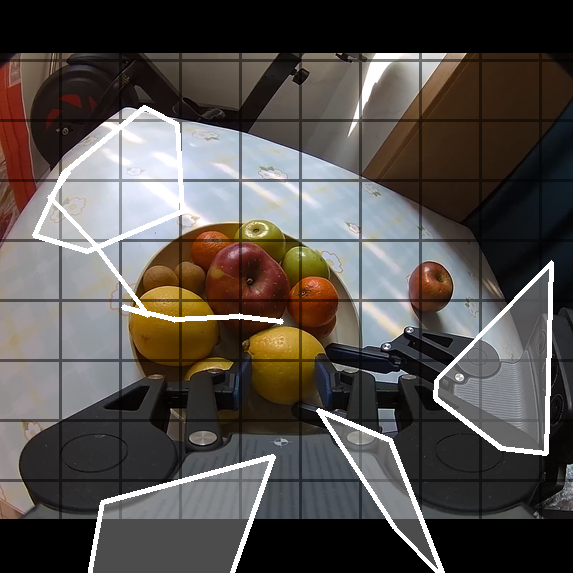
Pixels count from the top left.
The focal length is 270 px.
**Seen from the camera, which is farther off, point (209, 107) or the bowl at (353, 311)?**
Point (209, 107)

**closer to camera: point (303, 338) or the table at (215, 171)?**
Point (303, 338)

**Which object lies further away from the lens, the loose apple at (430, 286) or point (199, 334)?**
The loose apple at (430, 286)

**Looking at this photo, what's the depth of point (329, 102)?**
828 millimeters

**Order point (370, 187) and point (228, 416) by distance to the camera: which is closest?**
Point (228, 416)

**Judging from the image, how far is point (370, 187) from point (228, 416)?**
453 millimeters

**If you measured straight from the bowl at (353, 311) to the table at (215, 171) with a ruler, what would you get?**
245 millimeters

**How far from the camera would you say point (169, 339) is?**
149 millimeters

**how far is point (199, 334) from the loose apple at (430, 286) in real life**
262 millimeters

